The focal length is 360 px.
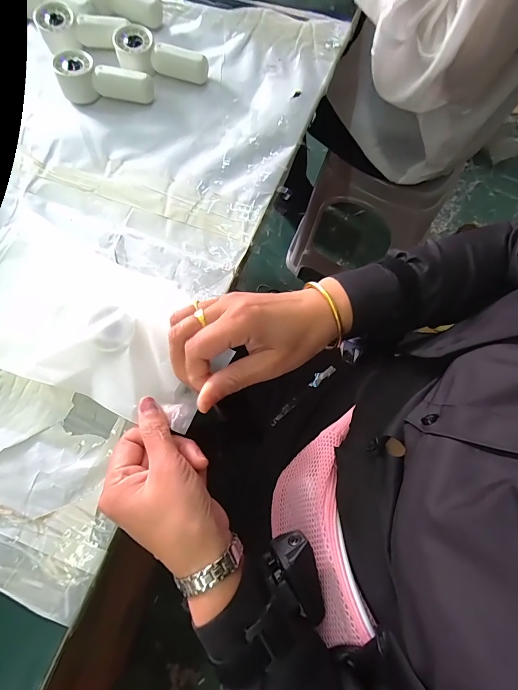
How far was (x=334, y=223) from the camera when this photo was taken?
4.162 feet

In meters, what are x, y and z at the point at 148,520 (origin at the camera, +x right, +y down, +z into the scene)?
(-0.077, 0.123, 0.250)

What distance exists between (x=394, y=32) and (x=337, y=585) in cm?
58.8

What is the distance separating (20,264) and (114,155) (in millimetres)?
164

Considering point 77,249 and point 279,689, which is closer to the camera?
point 279,689

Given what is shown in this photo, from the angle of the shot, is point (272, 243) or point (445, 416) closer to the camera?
point (445, 416)

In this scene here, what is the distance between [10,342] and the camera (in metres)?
0.317

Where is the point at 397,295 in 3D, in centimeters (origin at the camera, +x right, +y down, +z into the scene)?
(11.9, -4.3, 30.8)

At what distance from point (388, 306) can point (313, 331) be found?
79 mm

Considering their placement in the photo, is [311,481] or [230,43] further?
[230,43]

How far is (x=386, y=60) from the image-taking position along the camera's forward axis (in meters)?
0.446

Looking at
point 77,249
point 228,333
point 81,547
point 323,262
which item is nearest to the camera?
point 228,333

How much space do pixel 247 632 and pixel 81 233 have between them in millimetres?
390

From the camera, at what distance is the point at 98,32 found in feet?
1.454

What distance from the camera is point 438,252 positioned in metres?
0.320

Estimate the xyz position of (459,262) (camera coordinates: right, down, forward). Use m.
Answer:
(0.177, -0.073, 0.316)

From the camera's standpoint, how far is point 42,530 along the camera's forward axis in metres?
0.301

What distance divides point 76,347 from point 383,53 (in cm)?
49.5

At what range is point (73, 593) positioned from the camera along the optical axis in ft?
0.945

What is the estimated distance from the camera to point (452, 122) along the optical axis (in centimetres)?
52.4

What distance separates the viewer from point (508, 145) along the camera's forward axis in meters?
1.278

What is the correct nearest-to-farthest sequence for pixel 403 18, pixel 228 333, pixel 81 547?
pixel 228 333 → pixel 81 547 → pixel 403 18

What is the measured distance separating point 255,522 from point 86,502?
1.020 ft
